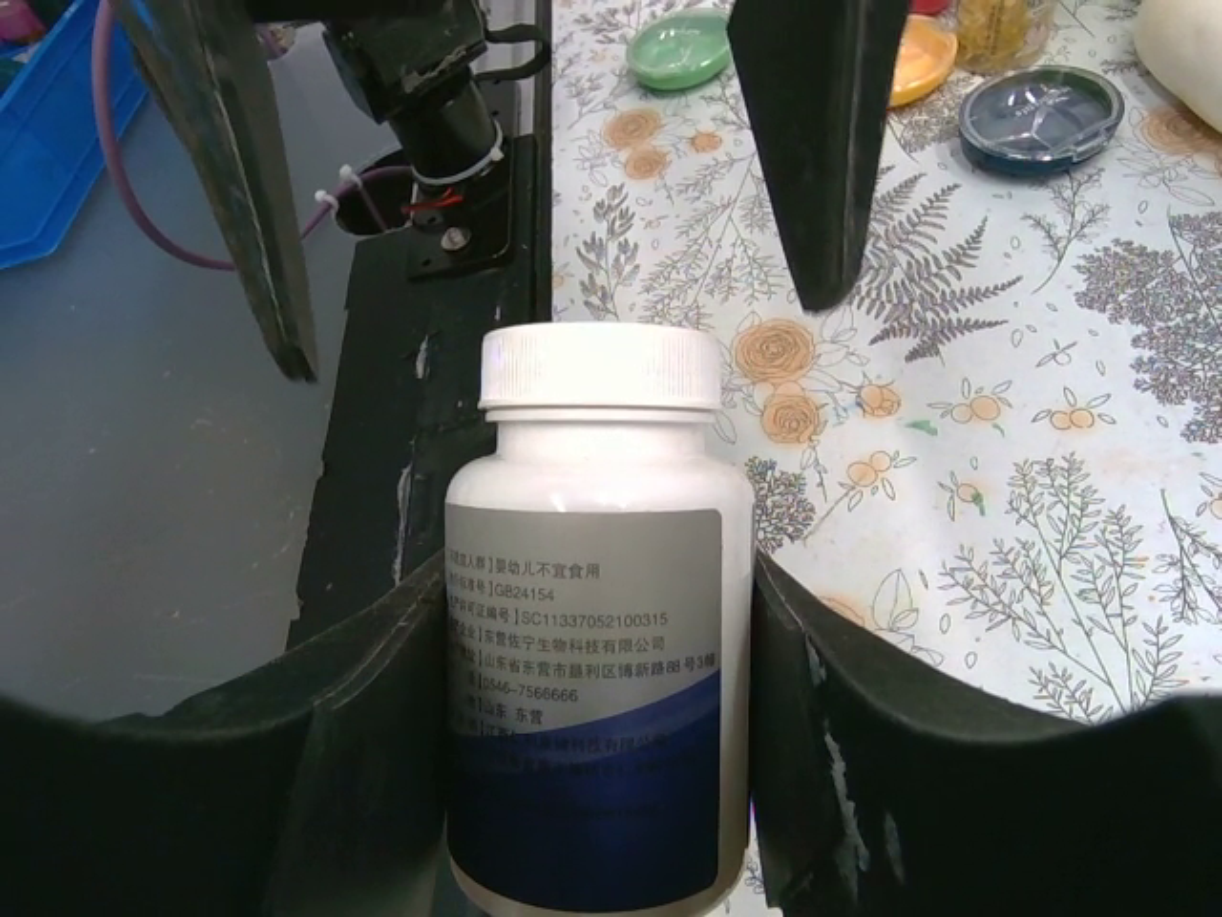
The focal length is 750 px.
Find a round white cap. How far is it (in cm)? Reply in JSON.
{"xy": [548, 363], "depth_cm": 10.5}
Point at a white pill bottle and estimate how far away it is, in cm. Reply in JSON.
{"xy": [600, 545], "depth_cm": 9.9}
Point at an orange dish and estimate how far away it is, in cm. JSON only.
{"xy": [927, 48], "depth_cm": 43.0}
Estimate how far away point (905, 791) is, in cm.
6.1
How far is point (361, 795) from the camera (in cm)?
8.1
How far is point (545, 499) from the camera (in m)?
0.101
